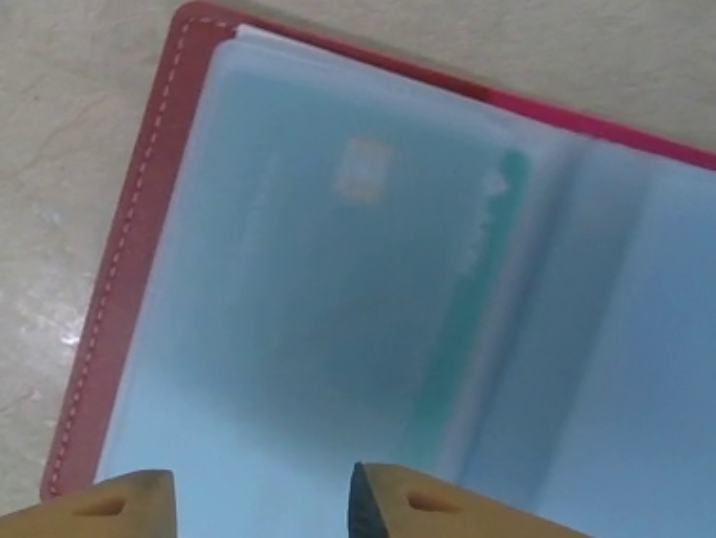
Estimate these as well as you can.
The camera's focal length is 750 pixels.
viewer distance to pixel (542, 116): 13.2 cm.
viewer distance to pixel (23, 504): 15.4 cm.
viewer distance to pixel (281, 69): 13.0 cm.
